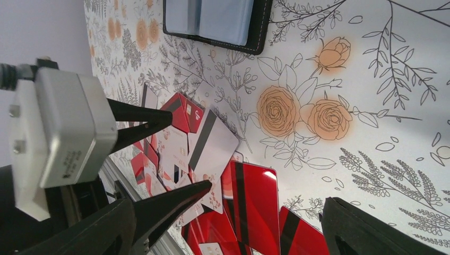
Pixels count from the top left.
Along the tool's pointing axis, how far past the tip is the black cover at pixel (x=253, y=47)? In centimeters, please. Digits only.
11.2

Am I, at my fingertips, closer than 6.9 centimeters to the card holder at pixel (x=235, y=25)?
no

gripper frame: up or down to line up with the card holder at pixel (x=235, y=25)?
up

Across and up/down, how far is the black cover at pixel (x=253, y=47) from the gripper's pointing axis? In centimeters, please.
1.6 to the right, 5.4 up

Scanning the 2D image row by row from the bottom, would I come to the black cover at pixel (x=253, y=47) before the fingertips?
no

